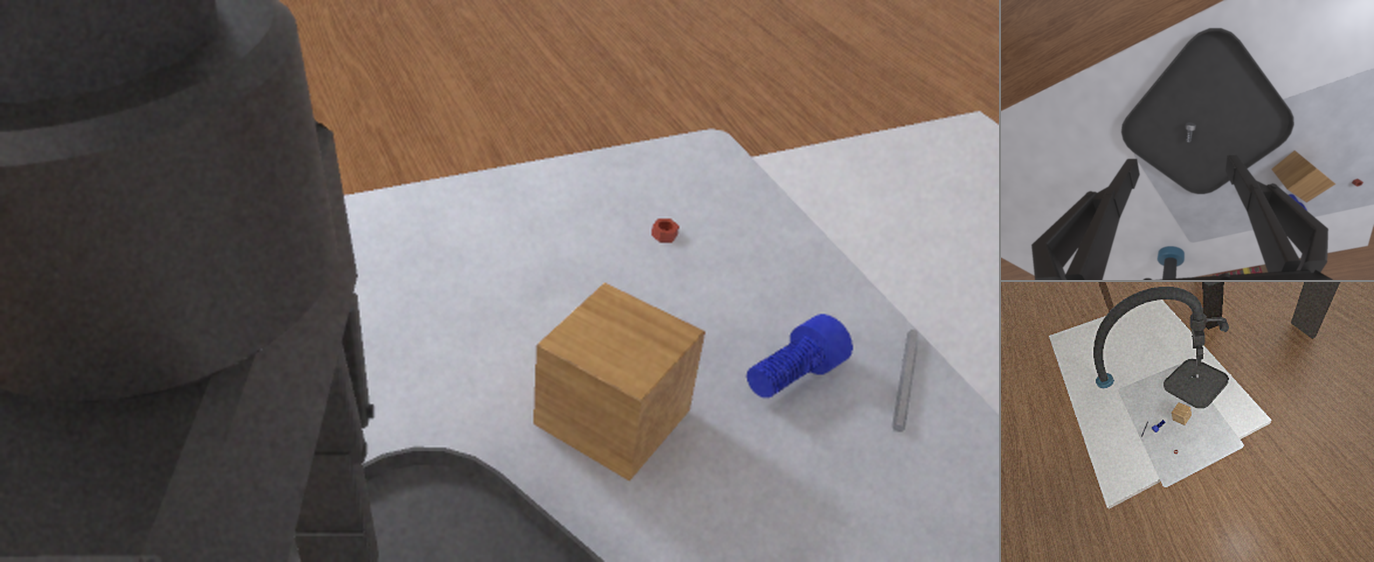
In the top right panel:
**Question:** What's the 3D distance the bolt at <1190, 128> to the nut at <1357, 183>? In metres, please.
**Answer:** Around 0.417 metres.

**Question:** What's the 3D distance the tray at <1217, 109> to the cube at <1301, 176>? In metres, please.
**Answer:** Around 0.200 metres.

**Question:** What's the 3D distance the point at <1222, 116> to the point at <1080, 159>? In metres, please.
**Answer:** Around 0.319 metres.

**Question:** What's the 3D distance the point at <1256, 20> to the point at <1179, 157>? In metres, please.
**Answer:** Around 0.267 metres.

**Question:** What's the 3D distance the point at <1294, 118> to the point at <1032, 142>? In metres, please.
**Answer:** Around 0.533 metres.

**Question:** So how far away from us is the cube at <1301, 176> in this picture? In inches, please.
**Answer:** It's roughly 10.9 inches from the lens.

